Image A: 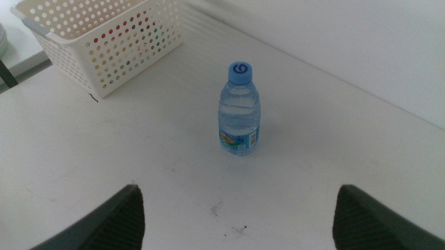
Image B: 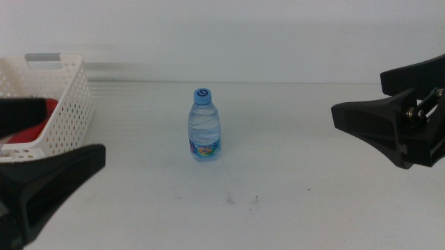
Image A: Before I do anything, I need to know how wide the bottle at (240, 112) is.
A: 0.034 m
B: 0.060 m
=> B
